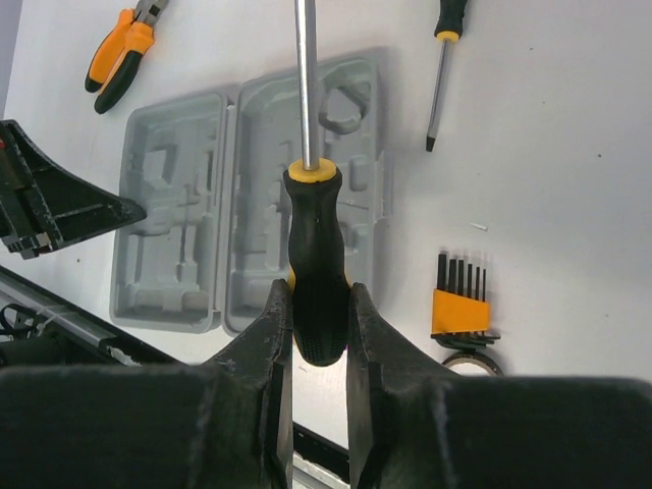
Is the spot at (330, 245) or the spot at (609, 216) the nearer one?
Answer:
The spot at (330, 245), it seems.
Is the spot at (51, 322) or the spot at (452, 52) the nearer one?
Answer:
The spot at (452, 52), it seems.
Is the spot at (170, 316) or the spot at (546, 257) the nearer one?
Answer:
The spot at (546, 257), it seems.
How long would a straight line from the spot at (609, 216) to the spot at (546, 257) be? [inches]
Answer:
1.5 inches or so.
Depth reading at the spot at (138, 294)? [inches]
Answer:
Close to 14.6 inches.
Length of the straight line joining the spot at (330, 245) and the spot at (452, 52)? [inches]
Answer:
Approximately 8.1 inches.
